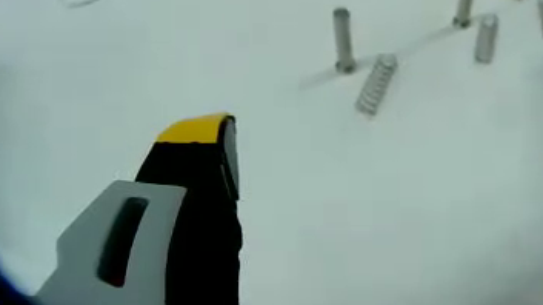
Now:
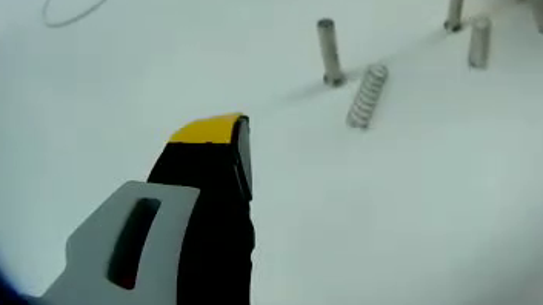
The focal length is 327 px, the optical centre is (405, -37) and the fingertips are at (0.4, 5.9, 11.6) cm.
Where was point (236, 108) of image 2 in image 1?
[232, 103]
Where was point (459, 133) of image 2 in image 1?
[463, 124]
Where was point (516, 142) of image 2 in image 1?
[518, 136]
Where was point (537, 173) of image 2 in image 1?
[539, 168]
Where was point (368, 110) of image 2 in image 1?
[377, 97]
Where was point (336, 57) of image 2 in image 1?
[349, 46]
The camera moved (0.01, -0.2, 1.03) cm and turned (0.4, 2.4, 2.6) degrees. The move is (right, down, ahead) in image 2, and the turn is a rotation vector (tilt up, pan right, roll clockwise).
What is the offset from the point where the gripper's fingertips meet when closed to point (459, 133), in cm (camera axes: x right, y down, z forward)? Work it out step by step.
Match in image 1: (463, 124)
Lens distortion: too large to triangulate
Estimated depth ≈ 20.0 cm
Right of the camera ≈ 3.7 cm
Down from the camera ≈ 11.6 cm
From the fingertips = (right, down, depth) - fingertips = (3.7, 11.6, 20.0) - (0.4, 5.9, 11.6) = (3.3, 5.7, 8.4) cm
Would the fingertips close on that exact spot? no
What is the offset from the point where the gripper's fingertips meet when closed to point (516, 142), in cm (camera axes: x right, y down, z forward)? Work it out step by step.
Match in image 1: (518, 136)
Lens distortion: too large to triangulate
Estimated depth ≈ 19.1 cm
Right of the camera ≈ 7.6 cm
Down from the camera ≈ 12.3 cm
From the fingertips = (right, down, depth) - fingertips = (7.6, 12.3, 19.1) - (0.4, 5.9, 11.6) = (7.2, 6.4, 7.5) cm
Would the fingertips close on that exact spot? no
